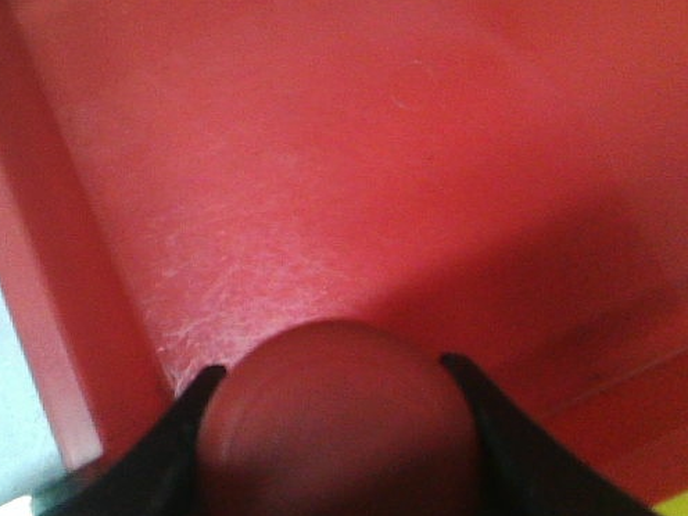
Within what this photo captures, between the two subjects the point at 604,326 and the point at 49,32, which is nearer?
the point at 604,326

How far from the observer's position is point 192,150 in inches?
8.99

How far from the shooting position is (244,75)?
23.0 cm

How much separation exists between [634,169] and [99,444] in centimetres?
17.6

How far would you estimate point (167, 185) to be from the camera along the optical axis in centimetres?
22.8

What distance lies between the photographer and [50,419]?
190mm

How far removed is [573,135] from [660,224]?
0.123ft

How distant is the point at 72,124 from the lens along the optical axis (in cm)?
23.1

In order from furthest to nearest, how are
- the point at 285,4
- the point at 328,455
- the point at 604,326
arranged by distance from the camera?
the point at 285,4 → the point at 604,326 → the point at 328,455

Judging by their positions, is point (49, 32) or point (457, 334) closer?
point (457, 334)

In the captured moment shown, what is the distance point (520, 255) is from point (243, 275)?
8.9 cm

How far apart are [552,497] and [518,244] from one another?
0.147 metres

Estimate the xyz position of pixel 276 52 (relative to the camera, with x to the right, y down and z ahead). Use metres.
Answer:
(-0.023, -0.070, 0.230)

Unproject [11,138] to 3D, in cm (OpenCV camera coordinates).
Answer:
(-10.3, -3.7, 21.0)

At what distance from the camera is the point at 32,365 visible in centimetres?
19.3

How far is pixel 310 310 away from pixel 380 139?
6.0 centimetres

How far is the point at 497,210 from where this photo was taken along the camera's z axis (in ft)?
0.709

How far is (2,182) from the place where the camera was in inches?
7.88

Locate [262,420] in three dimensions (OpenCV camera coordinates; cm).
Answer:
(-1.0, 2.0, 8.3)

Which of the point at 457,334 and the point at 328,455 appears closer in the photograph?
the point at 328,455

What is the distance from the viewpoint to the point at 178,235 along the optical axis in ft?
0.741

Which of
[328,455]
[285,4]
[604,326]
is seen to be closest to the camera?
[328,455]

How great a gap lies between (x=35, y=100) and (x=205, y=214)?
7.0 centimetres
